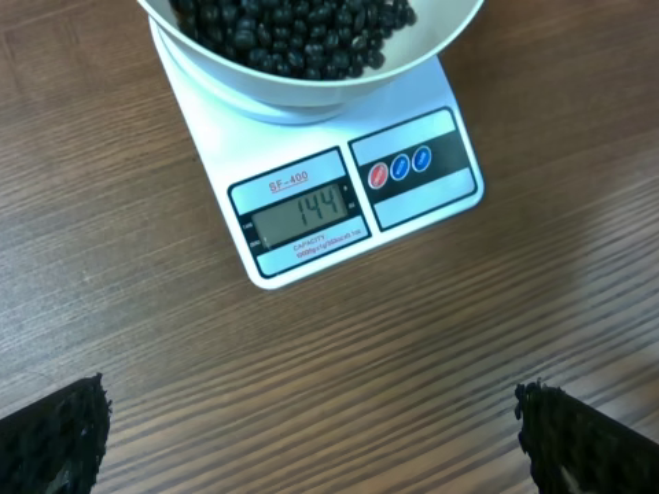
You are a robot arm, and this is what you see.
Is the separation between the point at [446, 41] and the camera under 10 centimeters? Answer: no
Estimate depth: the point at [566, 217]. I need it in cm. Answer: 29.8 centimeters
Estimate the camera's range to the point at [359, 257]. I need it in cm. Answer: 27.3 centimeters
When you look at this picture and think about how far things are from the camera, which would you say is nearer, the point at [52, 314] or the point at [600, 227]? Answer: the point at [52, 314]
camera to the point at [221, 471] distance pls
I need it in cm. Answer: 25.2 centimeters
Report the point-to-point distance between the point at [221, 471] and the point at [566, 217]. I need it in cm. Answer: 26.9 centimeters
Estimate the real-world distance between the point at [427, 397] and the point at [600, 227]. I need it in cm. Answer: 16.5 centimeters
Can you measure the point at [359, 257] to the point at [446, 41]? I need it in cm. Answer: 13.3 centimeters
